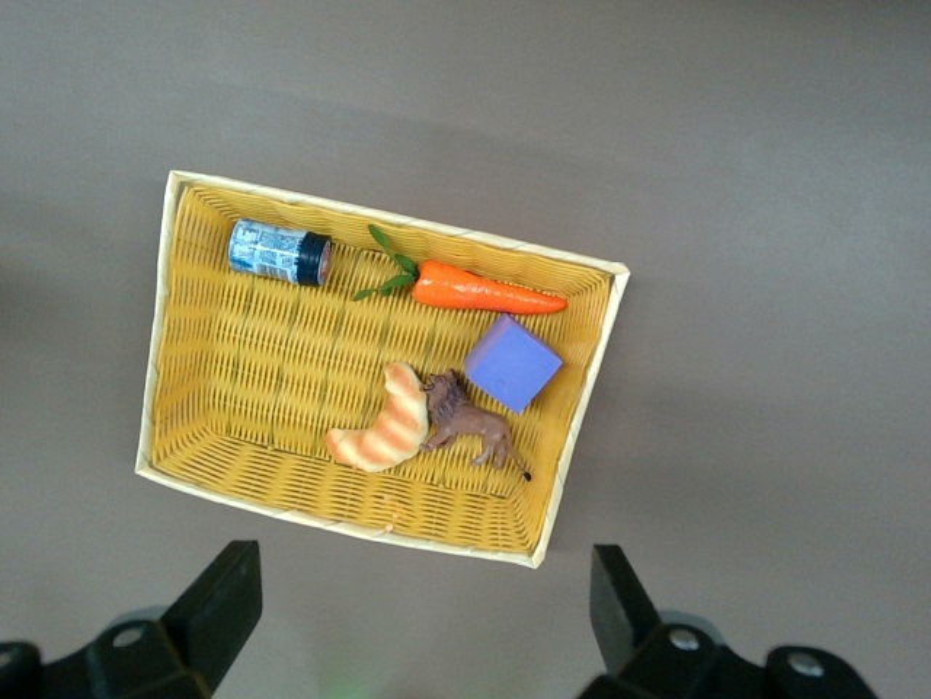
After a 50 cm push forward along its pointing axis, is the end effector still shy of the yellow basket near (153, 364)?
no

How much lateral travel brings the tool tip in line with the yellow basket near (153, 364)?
Estimate: 267 mm left.

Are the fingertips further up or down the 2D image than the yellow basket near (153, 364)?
The fingertips are further down in the 2D image.

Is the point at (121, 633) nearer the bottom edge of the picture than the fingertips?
Yes.

